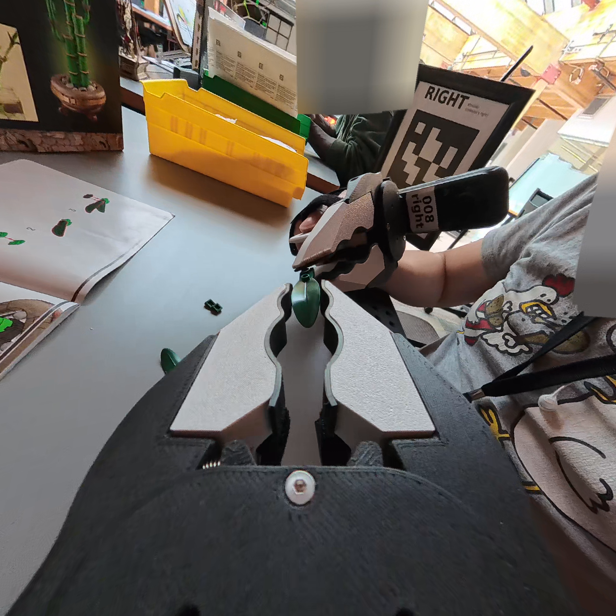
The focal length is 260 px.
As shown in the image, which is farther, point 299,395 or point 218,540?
point 299,395

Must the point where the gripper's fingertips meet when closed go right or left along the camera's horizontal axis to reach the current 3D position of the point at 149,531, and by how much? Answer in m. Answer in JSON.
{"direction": "left", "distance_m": 0.027}

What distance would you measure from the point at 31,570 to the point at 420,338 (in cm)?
58.1

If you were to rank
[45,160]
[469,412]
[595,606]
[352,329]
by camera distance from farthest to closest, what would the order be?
1. [45,160]
2. [595,606]
3. [352,329]
4. [469,412]

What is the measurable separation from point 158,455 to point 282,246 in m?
0.381

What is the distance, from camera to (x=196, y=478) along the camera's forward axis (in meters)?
0.052

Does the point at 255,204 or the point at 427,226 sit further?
the point at 255,204

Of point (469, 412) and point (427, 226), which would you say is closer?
point (469, 412)

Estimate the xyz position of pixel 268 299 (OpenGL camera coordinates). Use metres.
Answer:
(-0.018, 0.004, -0.116)

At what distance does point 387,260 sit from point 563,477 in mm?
232

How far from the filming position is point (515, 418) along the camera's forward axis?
0.818ft

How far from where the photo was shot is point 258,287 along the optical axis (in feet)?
1.038

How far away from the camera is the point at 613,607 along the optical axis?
0.194 metres

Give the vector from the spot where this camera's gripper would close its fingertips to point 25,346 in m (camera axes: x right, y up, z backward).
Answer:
(-0.185, -0.040, -0.018)

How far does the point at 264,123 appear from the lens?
594mm

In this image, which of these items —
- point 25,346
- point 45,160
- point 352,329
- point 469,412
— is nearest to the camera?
point 469,412

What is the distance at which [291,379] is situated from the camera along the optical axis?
238mm

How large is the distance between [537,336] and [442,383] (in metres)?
0.266

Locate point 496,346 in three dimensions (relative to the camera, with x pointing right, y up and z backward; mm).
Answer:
(214, -43, -292)

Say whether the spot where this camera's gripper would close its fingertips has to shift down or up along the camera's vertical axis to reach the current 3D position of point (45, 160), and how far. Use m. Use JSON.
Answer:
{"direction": "up", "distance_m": 0.174}

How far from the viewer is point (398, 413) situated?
0.068m

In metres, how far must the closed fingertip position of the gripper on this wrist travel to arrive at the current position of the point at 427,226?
0.160

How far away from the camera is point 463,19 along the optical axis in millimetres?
4556

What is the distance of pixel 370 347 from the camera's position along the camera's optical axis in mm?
89

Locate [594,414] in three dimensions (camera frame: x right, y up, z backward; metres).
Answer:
(0.235, -0.088, -0.212)

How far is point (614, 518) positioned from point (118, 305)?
41.5 centimetres

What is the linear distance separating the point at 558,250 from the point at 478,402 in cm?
18.2
